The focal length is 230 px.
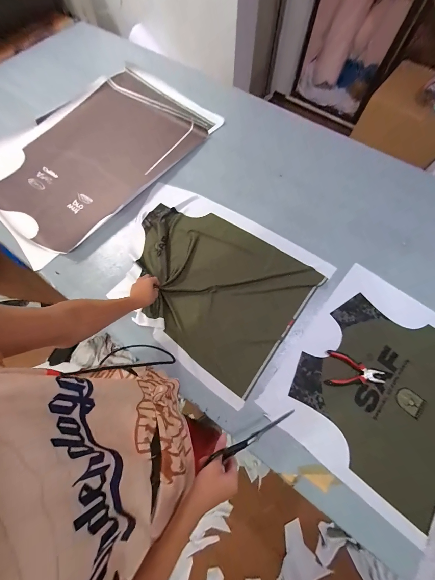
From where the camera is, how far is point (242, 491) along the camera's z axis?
3.750ft

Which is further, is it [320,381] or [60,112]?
[60,112]

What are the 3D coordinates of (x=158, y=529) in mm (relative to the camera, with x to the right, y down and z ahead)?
(-94, 384, 370)

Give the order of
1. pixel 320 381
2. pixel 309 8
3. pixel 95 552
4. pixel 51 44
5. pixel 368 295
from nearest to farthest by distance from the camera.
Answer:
pixel 95 552, pixel 320 381, pixel 368 295, pixel 51 44, pixel 309 8

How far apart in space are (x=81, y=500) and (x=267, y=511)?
50.82 inches

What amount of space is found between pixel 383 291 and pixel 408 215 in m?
0.422

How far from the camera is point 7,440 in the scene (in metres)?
0.178

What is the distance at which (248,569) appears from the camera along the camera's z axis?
41.11 inches

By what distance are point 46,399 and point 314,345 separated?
2.209 feet

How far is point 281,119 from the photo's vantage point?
39.91 inches

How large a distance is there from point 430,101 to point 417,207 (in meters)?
1.211

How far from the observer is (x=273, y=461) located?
0.600m

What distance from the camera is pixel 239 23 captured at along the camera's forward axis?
115.0 centimetres

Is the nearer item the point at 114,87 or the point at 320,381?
the point at 320,381

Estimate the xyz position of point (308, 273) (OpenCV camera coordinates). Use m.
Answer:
(0.311, -0.056, 0.791)

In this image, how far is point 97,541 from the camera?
0.708 feet

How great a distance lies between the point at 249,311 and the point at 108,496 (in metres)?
0.563

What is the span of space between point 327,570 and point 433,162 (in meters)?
2.355

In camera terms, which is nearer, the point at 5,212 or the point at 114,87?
the point at 5,212

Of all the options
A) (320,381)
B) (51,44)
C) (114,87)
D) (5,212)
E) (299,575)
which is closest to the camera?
(320,381)

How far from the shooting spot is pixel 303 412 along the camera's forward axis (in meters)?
0.648

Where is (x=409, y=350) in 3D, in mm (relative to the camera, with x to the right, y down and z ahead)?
(585, 184, 702)

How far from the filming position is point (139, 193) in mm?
894
